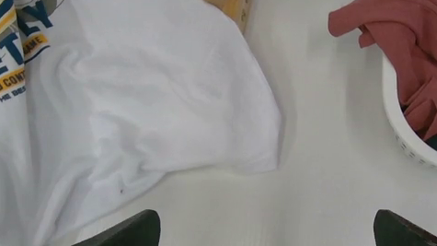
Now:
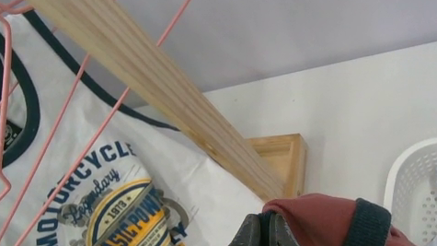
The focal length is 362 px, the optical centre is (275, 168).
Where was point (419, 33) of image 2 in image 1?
out of view
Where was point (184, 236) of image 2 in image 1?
[47, 26]
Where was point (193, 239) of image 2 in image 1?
[65, 33]
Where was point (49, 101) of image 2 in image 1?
out of view
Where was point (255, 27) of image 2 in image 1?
out of view
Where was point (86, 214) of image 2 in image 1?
out of view
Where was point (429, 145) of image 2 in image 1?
out of view
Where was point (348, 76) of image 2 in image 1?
out of view
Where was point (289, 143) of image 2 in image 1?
out of view
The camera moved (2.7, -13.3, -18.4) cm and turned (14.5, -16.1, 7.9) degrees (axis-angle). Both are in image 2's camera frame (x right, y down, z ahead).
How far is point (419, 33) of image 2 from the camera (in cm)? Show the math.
Match in image 1: out of view, so can't triangulate
Depth ~ 67.5 cm
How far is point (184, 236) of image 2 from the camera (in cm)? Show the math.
Match in image 1: (47, 26)
Lens distortion: small
Corrected for the turn = (47, 26) rotated by (-14.5, 16.1, -7.9) degrees = (170, 155)
Parallax in y = 155 - 236 = -81 px
Pixels from centre = 155 - 168 = -13 px
Depth = (focal length * move down - pixels from centre * move ahead) / parallax = (362 * (-13.3) - (-13) * (-18.4)) / (-81) = (-4814.6 - 239.2) / (-81) = -5053.8 / (-81) = 62.4 cm
